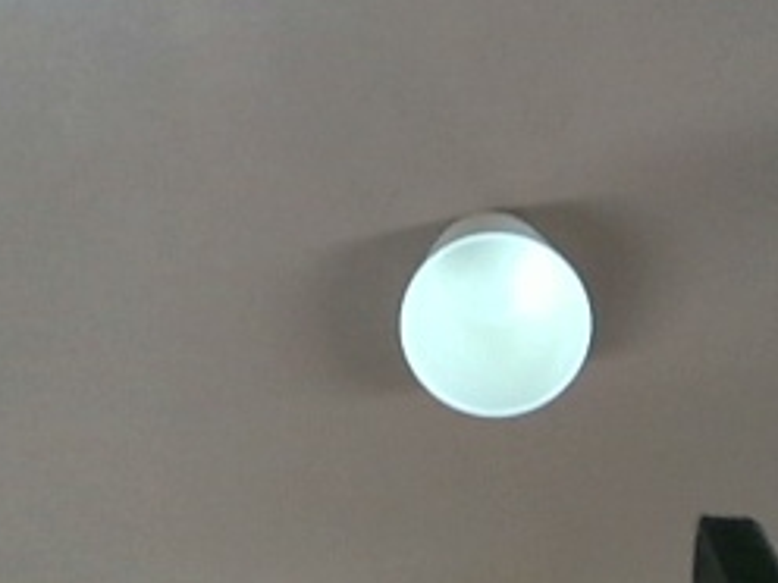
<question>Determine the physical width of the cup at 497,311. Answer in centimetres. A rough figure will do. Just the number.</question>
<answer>8</answer>
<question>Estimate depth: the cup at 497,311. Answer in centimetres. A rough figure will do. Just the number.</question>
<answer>49</answer>
